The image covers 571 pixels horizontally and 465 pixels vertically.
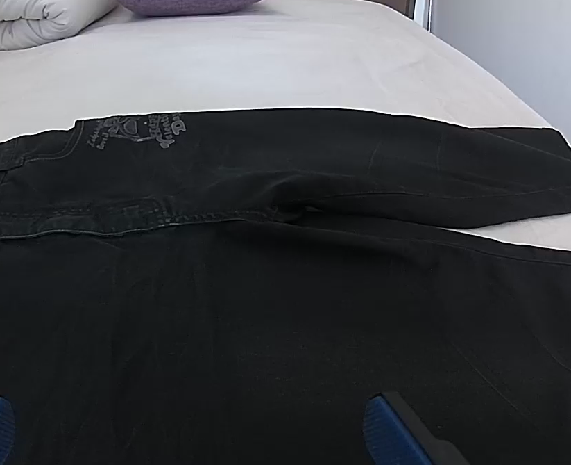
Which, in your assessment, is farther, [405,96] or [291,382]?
[405,96]

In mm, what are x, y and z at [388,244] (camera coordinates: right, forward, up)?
(79, 320, -8)

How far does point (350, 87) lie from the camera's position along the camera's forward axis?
60.3 centimetres

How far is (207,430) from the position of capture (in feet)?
0.657

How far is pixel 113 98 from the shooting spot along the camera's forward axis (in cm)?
55.3

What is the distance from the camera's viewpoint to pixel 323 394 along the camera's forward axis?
0.225 meters

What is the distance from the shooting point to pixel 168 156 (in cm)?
40.2

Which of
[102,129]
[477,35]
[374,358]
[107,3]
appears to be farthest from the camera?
[477,35]

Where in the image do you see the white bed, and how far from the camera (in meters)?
(257, 60), 0.690 meters

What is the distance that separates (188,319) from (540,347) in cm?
25.0

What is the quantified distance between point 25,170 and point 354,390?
0.375m

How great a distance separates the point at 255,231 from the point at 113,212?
0.403 feet

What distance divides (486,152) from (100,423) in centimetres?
46.1

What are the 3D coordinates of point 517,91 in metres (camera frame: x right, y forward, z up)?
(1.341, 2.045, 0.790)

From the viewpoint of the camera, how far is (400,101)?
0.574 metres

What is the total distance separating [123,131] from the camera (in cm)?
43.5

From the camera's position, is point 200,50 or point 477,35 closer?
point 200,50

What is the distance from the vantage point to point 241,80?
0.606m
